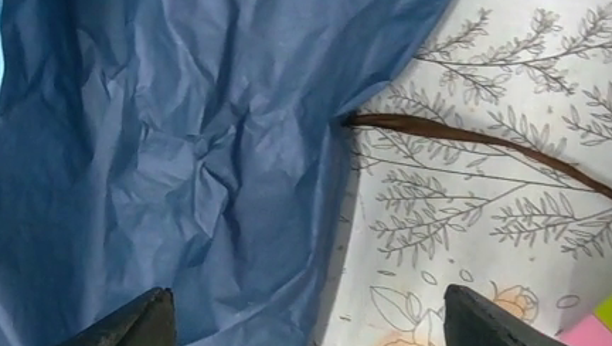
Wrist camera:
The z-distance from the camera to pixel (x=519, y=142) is 24.1 centimetres.
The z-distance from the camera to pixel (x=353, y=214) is 27.1 centimetres.
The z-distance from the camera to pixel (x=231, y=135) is 25.7 centimetres.
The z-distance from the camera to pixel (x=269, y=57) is 25.7 centimetres.
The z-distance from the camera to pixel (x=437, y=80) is 25.8 centimetres.
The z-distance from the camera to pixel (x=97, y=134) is 31.1 centimetres.
